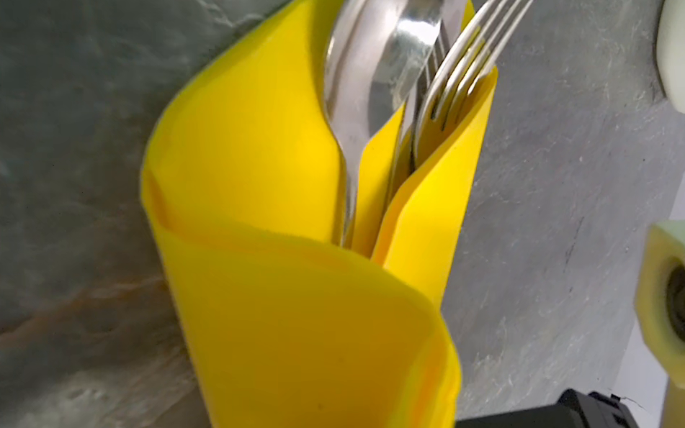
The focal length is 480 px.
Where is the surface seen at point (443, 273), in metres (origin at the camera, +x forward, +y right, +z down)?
(0.168, 0.036, 0.020)

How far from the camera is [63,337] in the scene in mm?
91

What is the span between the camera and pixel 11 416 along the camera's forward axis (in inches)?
3.48

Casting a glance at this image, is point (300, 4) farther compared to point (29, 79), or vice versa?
point (300, 4)

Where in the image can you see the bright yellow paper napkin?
[300,328]

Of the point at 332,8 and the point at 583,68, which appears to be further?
the point at 583,68

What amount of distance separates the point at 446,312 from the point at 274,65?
0.417ft

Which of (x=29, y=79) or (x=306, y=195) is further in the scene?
(x=306, y=195)

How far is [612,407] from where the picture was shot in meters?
0.163

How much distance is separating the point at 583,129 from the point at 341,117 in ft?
0.621

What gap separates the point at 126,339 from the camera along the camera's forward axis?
0.099m

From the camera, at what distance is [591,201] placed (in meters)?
0.297

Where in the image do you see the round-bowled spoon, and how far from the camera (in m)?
[383, 30], 0.111 m

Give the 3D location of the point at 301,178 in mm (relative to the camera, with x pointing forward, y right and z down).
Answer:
(114, -9, -8)

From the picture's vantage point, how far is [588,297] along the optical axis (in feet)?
1.184

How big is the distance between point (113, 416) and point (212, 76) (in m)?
0.067

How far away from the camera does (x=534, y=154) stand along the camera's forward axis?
8.48 inches

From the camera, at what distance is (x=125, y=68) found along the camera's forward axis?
85mm

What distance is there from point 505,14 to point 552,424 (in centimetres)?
12.8
